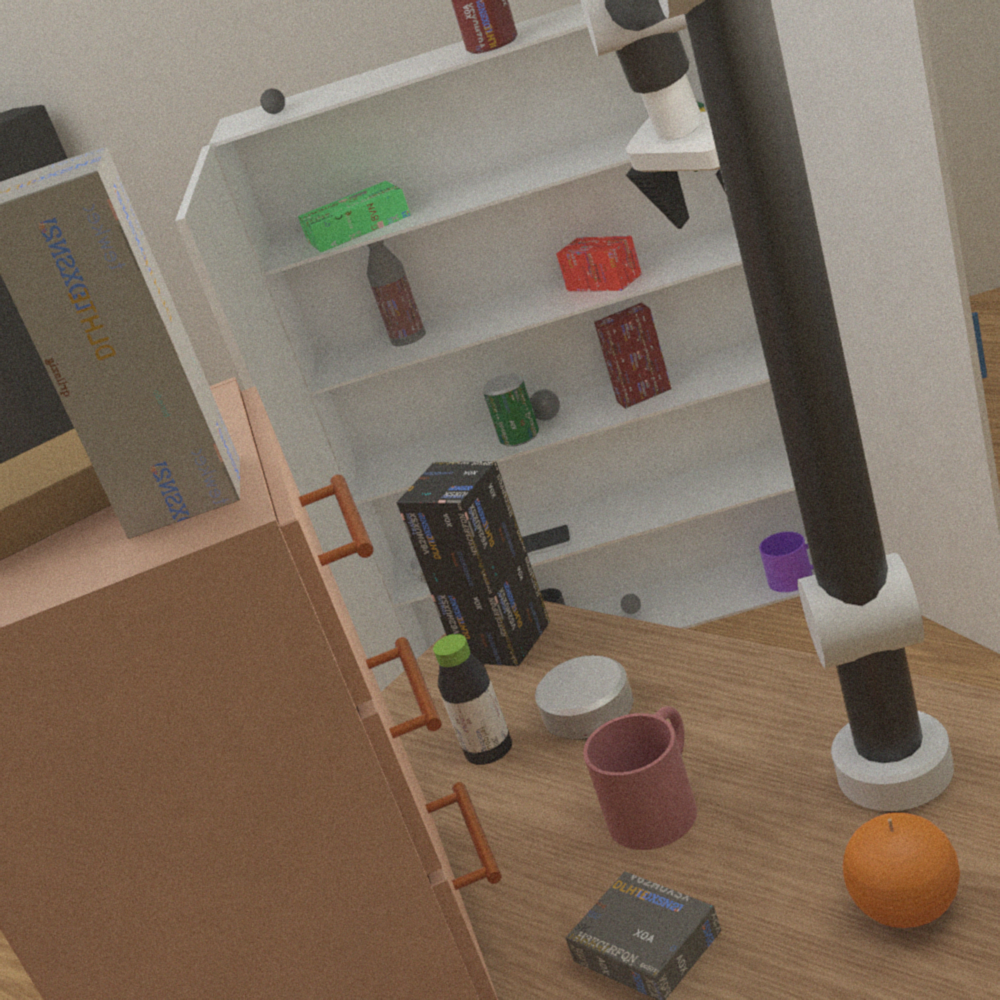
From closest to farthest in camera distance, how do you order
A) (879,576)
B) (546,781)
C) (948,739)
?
(879,576) → (948,739) → (546,781)

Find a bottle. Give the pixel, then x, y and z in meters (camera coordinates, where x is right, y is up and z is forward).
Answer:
(471, 702), at (-0.025, -0.177, 1.304)

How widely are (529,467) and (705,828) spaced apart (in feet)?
5.37

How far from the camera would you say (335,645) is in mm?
910

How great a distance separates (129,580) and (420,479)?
60.1cm

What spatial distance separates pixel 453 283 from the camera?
2.61 meters

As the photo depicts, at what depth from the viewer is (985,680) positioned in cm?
239.6

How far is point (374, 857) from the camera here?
969 mm

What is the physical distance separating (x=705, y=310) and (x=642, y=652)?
1.36m

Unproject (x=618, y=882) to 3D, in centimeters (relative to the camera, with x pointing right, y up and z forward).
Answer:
(8.9, -28.8, 111.9)

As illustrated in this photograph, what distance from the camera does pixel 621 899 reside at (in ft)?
3.62

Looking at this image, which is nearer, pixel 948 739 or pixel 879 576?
pixel 879 576

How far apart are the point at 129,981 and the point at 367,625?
1416 millimetres

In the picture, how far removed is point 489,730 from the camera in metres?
1.32

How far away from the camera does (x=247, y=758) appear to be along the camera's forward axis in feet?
3.00

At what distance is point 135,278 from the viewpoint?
2.719 feet

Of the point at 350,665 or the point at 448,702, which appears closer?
the point at 350,665

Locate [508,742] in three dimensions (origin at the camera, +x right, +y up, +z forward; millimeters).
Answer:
(8, -219, 1341)
